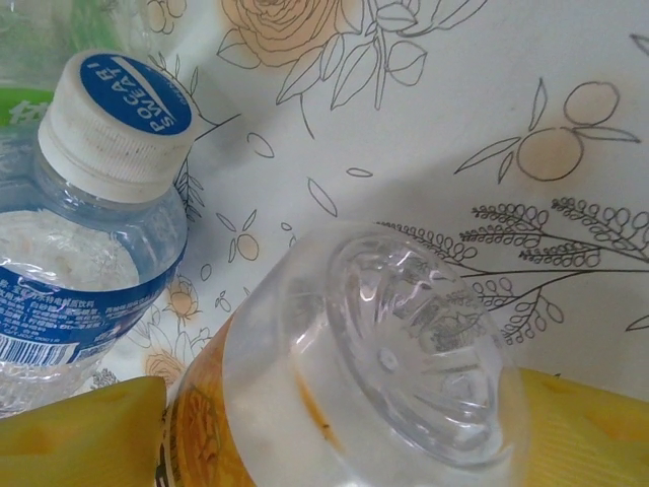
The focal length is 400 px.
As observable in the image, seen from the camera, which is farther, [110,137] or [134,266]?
[134,266]

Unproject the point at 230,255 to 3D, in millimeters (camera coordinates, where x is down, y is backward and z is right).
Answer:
(4, -136, -33)

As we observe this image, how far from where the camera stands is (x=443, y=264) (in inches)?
3.83

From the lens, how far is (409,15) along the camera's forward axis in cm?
8.5

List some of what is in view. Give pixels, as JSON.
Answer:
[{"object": "orange-labelled bottle", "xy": [355, 376]}]

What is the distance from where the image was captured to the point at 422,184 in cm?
9.4

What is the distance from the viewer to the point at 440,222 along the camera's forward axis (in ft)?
0.310

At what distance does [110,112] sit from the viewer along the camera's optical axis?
0.082m

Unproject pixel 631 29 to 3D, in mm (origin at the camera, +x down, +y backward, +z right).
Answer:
(-37, -67, 52)

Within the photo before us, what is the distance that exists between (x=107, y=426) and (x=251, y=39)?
97mm

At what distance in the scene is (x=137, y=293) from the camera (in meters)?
0.110

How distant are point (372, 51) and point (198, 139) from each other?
0.213ft

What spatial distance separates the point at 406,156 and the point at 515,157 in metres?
0.024

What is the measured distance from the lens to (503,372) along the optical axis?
0.091 meters

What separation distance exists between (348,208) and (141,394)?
0.065 metres

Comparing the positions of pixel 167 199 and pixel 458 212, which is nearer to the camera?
pixel 458 212

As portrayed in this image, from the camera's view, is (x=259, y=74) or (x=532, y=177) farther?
(x=259, y=74)

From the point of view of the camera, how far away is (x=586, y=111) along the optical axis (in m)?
0.074
